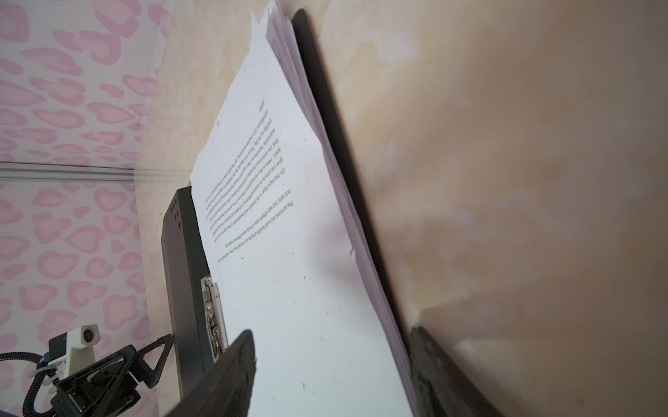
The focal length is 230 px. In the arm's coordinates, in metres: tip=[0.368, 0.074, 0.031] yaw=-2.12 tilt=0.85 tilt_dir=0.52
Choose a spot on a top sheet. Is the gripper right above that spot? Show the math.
Top sheet: pixel (289, 252)
Going straight down, the gripper lands at: (361, 321)
Error right in the picture ~ -0.052 m
Error up in the picture ~ 0.021 m
Picture right, in the arm's axes = (cos(yaw), sin(yaw)) = (cos(-2.12), sin(-2.12)) = (-0.522, -0.853)
Picture up, in the arm's axes = (-sin(yaw), cos(yaw)) = (0.853, -0.522)
Move = error right * picture right + error up * picture up = -0.052 * (-0.522, -0.853) + 0.021 * (0.853, -0.522) = (0.045, 0.033) m
Target = tip + move = (0.368, 0.074) + (0.045, 0.033) = (0.413, 0.107) m
Distance to move = sqrt(0.045**2 + 0.033**2) = 0.056 m
Lined up (within 0.02 m)? 0.056 >= 0.02, so no
